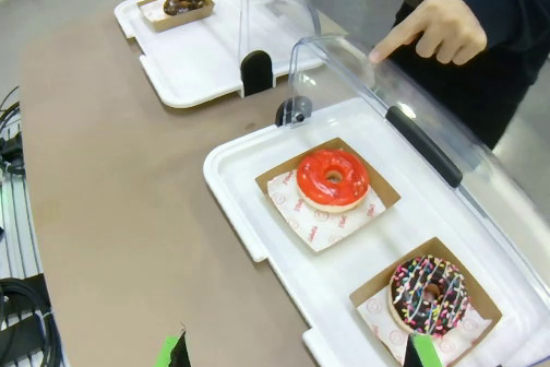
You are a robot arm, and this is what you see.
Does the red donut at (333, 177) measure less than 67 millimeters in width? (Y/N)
N.

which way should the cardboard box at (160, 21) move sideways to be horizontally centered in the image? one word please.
Right.

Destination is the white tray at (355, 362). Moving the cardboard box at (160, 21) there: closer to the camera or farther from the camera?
Closer.

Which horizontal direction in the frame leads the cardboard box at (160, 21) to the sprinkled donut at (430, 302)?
Right.

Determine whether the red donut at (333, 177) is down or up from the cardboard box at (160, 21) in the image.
Down.

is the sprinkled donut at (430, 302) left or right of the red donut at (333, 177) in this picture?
Right.

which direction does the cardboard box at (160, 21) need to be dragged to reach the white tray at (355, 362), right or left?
Right.

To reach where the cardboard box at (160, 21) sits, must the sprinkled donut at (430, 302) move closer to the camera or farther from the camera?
Farther.

